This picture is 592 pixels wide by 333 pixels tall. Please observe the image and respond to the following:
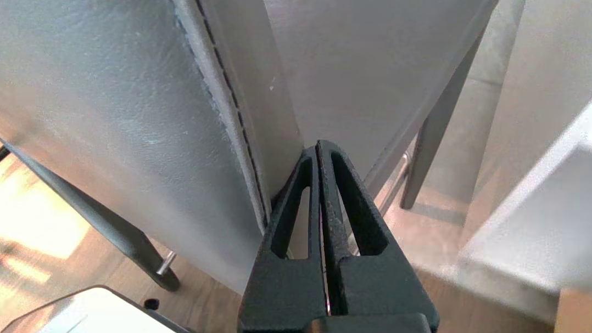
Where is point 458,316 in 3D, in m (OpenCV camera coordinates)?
(0.304, 0.281, 0.666)

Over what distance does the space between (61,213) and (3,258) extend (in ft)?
0.570

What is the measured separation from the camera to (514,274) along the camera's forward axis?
689mm

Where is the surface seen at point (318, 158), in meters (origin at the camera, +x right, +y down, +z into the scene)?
(0.007, -0.002, 0.115)

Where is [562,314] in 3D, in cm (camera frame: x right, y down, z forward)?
(46.0, 25.5, 61.9)

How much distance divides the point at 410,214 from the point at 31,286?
93.5 cm

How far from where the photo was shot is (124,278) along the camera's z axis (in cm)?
81.6

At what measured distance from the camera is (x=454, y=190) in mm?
827

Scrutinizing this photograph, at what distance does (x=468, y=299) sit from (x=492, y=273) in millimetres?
75

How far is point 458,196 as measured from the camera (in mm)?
816

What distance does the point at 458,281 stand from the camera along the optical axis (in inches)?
27.63

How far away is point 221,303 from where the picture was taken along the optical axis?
74.8 cm

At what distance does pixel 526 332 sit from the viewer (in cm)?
63.7

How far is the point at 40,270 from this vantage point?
86.2 centimetres

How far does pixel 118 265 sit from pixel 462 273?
0.776 m

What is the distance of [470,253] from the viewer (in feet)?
2.391

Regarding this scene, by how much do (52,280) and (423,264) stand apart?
34.45 inches

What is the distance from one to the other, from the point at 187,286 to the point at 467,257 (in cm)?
60.3
